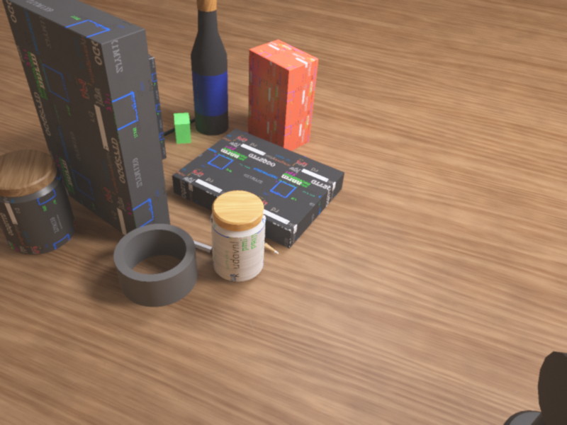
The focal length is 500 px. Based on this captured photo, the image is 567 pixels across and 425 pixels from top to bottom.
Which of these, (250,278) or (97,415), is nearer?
(97,415)

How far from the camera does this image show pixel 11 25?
0.587 meters

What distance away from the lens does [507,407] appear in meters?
0.536

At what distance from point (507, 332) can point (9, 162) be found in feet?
2.122

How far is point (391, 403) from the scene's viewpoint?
532 mm

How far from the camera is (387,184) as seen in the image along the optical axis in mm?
815

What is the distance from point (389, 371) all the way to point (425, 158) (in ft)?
1.440

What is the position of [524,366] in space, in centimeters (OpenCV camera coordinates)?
(27.8, 17.8, 57.6)

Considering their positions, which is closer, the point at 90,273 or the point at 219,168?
the point at 90,273

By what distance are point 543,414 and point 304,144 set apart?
58.0 cm

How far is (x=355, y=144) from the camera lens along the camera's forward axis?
89.8 centimetres

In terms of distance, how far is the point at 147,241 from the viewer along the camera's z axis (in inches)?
25.48

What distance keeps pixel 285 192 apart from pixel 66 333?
0.342 meters

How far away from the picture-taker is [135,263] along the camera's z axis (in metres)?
0.651

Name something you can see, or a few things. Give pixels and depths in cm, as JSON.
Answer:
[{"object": "box", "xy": [265, 176], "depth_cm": 75.5}, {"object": "jar", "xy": [34, 202], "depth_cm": 60.2}, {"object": "block", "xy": [182, 128], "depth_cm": 84.9}]

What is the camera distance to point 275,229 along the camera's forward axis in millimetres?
685

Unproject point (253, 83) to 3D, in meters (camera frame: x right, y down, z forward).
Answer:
(-0.050, -0.215, 0.832)

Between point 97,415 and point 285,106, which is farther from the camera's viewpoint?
point 285,106
